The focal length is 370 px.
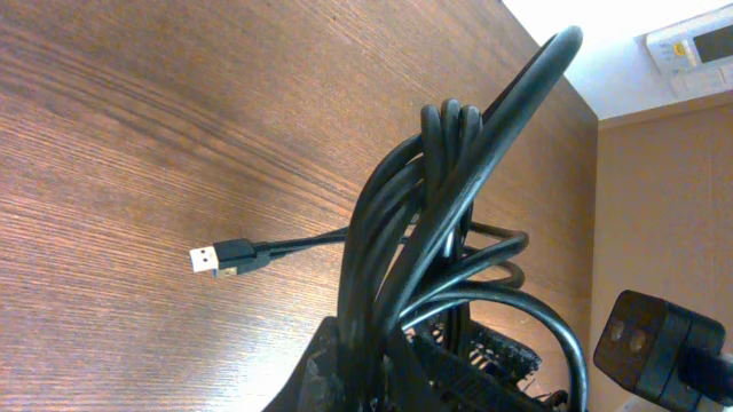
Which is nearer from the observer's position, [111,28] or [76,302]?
[76,302]

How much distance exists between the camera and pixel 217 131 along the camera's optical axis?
0.937 ft

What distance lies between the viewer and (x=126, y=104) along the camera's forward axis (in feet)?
0.811

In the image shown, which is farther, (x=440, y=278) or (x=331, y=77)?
(x=331, y=77)

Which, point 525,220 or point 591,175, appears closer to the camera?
point 525,220

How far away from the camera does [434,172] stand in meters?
0.088

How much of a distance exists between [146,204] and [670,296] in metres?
0.825

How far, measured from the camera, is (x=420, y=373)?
0.066m

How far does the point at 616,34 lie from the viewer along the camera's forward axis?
612mm

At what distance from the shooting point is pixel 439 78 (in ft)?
1.545

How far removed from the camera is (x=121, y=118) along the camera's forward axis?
0.245 m

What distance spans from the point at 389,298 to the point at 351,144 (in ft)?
0.990

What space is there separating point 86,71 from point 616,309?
340 mm

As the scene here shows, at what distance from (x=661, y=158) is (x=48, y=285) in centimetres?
94.6

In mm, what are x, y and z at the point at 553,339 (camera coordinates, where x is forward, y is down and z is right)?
(627, 225, 317)

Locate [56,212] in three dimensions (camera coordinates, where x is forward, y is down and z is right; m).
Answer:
(0.220, 0.003, -0.186)

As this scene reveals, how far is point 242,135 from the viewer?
0.978 feet
